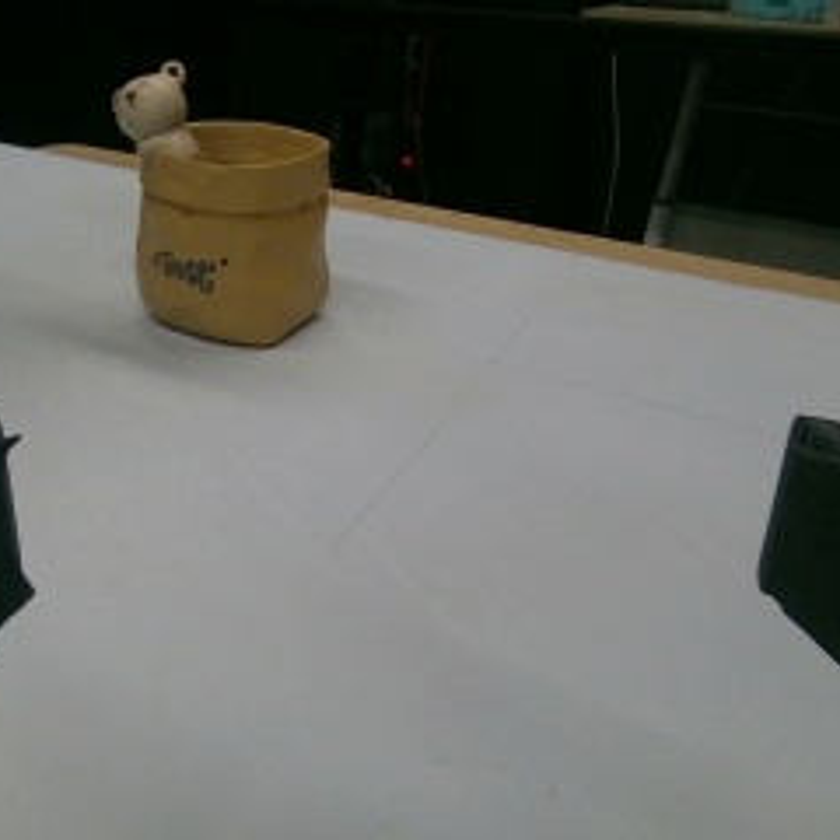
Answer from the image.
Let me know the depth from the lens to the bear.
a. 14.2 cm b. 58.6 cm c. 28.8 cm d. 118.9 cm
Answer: c. 28.8 cm
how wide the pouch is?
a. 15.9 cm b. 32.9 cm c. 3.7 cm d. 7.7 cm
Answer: d. 7.7 cm
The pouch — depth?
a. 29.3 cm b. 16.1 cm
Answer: a. 29.3 cm
